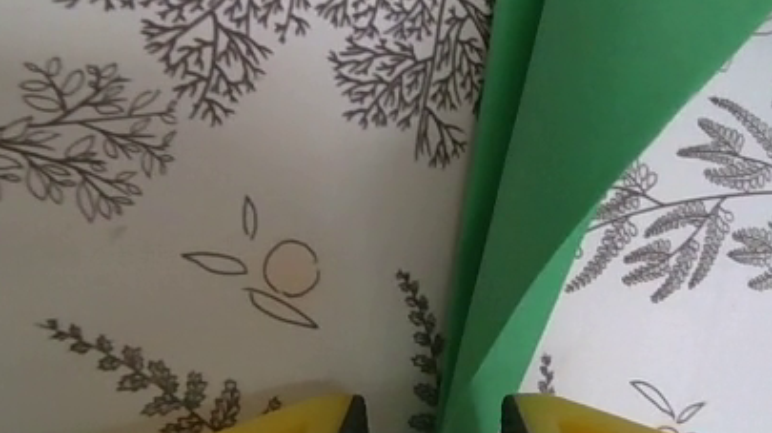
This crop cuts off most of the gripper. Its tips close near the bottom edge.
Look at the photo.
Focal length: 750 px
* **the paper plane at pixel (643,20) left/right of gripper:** right
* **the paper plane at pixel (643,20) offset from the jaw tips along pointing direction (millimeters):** 26
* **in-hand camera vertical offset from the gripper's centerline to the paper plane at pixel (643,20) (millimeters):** up by 45
